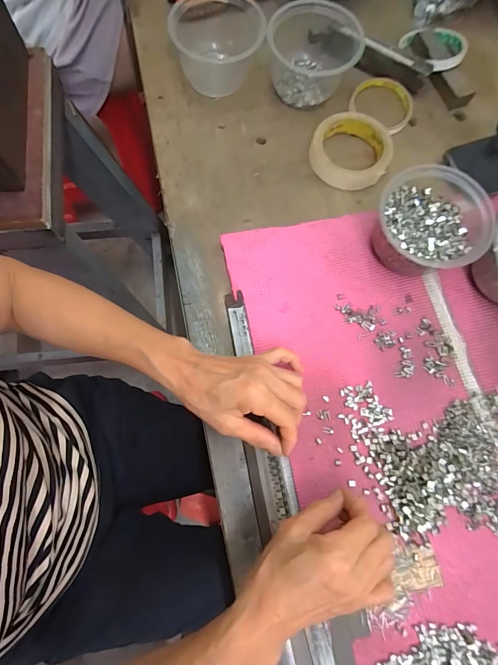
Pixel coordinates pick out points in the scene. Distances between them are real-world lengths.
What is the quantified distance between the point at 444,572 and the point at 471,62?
641 millimetres

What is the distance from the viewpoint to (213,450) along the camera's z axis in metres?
0.344

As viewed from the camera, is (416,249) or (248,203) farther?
(248,203)

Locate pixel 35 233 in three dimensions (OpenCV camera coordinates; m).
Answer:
(-0.304, -0.137, 0.457)

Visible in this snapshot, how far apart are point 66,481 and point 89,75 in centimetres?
79.8

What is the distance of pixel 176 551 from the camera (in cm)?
44.4

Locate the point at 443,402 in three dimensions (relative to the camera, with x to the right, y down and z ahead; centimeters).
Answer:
(20.4, 7.9, 37.7)

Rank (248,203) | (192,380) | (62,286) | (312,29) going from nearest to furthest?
(192,380) < (62,286) < (248,203) < (312,29)

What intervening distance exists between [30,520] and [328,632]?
30.4 cm

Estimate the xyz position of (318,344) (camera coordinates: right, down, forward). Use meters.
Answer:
(0.073, 0.016, 0.382)

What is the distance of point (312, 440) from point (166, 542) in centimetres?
28.8

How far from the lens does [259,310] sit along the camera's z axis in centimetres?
38.8

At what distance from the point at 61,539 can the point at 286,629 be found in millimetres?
267

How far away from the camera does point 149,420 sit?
1.744ft

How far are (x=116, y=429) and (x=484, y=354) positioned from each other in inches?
19.38

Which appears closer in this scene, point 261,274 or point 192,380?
point 192,380

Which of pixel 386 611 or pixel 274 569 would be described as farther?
pixel 386 611

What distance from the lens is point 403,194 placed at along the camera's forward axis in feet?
1.298

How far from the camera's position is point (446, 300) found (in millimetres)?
416

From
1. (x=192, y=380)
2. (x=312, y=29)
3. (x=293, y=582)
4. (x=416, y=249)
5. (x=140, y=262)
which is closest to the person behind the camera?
(x=293, y=582)

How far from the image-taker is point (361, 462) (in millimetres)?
347

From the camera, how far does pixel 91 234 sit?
1.007 m

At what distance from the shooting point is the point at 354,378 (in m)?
0.374
